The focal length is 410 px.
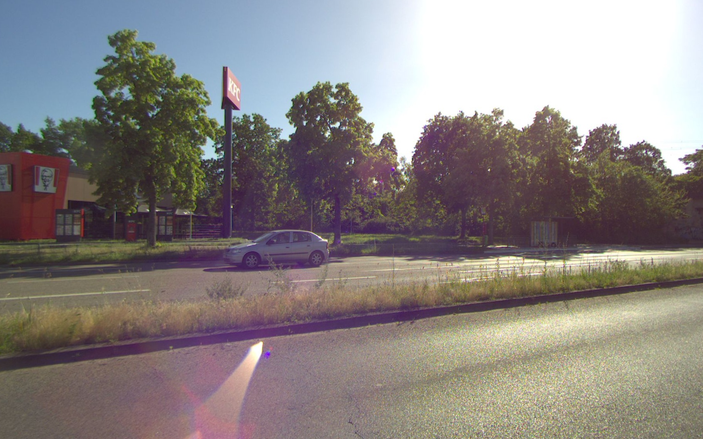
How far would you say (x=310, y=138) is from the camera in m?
26.3

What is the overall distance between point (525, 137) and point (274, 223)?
36836 mm

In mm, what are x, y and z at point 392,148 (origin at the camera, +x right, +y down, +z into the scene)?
(3019, -5097, 30291)

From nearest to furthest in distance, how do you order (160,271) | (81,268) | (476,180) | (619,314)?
(619,314), (160,271), (81,268), (476,180)

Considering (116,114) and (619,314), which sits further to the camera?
(116,114)

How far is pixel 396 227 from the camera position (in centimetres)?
5385

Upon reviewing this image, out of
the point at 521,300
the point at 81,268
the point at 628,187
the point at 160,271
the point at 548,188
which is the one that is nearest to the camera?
the point at 521,300

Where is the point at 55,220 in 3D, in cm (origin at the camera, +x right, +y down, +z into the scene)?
(-2127, 5, 2946)

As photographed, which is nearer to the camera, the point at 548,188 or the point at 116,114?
the point at 116,114

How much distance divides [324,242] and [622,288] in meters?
10.2

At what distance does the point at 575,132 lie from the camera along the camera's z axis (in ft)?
245

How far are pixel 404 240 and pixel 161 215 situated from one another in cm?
1939

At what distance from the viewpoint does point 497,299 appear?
7452 mm

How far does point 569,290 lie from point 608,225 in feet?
155

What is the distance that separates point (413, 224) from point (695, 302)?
46703mm

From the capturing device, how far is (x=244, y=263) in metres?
15.8

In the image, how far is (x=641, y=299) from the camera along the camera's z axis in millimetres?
8417

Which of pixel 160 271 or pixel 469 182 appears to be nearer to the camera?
pixel 160 271

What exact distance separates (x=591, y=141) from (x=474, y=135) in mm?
49330

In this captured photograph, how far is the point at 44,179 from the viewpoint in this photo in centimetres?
2980

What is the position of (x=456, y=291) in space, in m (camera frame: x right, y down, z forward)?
(1.91, 1.25, 7.39)

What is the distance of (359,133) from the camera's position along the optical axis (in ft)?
95.5

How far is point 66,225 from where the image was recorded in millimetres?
29580
